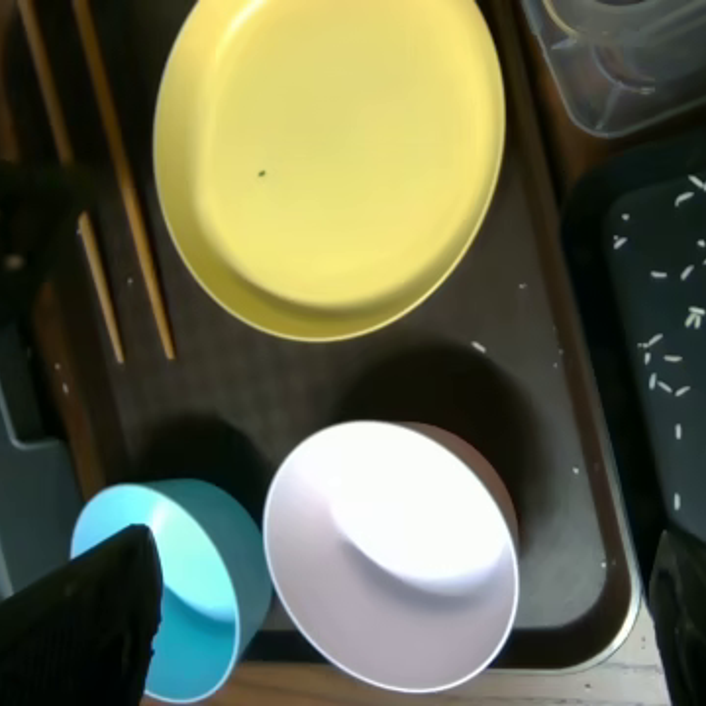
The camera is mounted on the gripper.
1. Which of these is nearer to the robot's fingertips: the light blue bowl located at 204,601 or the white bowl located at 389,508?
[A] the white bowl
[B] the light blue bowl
A
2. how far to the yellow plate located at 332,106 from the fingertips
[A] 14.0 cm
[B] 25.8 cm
B
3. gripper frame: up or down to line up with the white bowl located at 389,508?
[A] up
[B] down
B
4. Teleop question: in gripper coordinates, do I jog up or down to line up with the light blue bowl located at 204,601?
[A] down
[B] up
A
